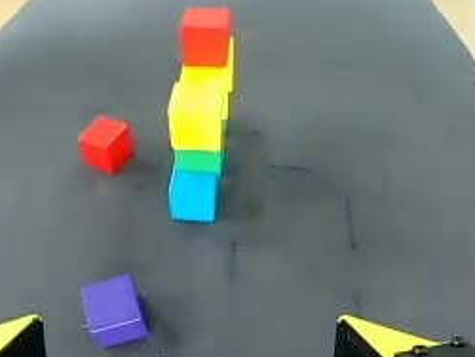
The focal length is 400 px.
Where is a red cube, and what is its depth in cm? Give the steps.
Position in the image: (105, 143)
Endpoints: (88, 125), (125, 162)
Size in the image = √((125 − 88)² + (162 − 125)²) = 52 px
Real size ≈ 4.1 cm
Depth = focal length × real size / size in the image = 400 × 4.1 / 52 = 31.5 cm
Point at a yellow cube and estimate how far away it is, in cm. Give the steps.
Position in the image: (198, 105)
Endpoints: (195, 148), (199, 84)
Size in the image = √((199 − 195)² + (148 − 84)²) = 64 px
Real size ≈ 3.9 cm
Depth = focal length × real size / size in the image = 400 × 3.9 / 64 = 24.4 cm
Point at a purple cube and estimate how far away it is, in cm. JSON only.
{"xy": [109, 300], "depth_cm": 21.3}
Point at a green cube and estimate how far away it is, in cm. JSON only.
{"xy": [206, 162], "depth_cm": 26.1}
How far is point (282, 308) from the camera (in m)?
0.235
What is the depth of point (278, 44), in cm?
44.1
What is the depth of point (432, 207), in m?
0.275
